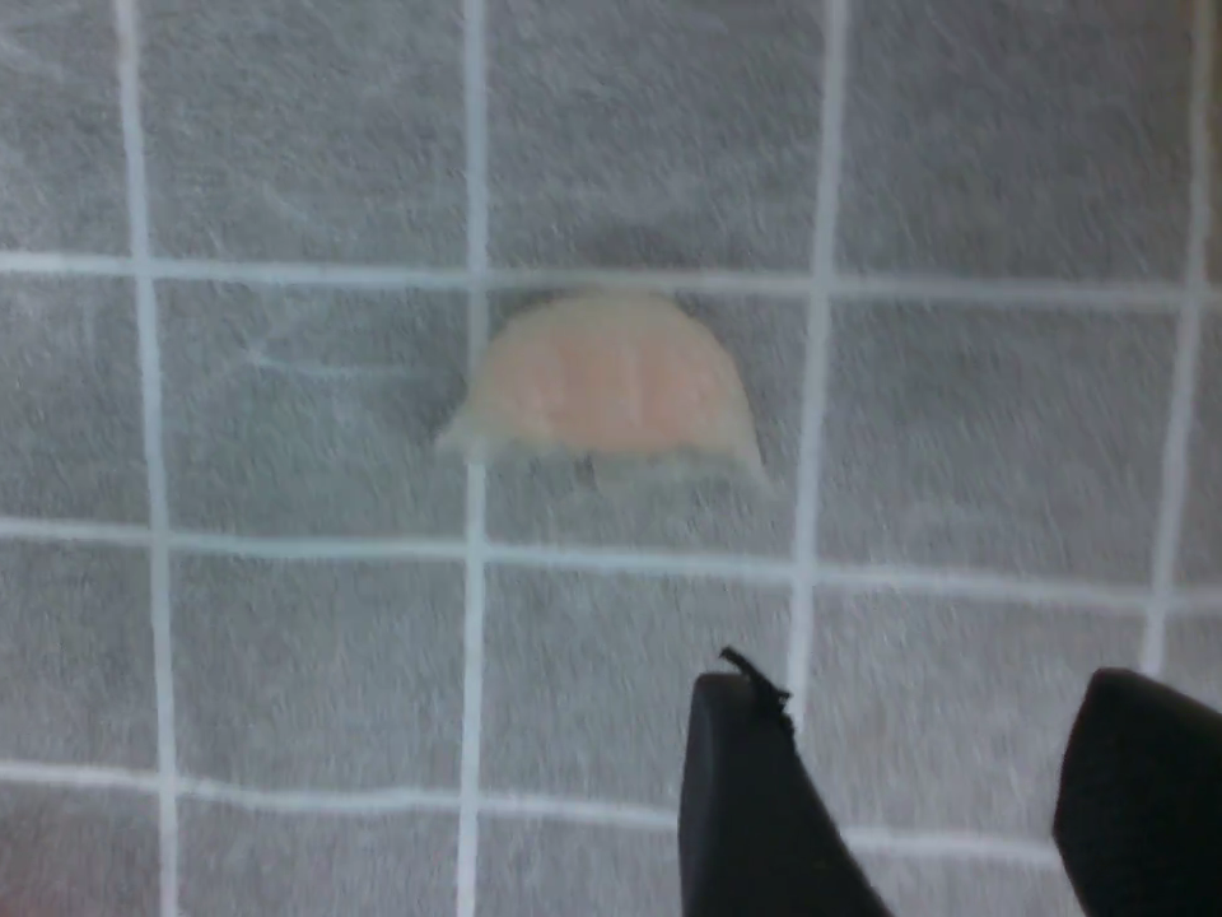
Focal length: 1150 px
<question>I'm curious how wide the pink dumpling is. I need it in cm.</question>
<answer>2.7</answer>
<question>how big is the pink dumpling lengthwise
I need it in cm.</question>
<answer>3.9</answer>
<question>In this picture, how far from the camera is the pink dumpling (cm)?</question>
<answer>16.1</answer>
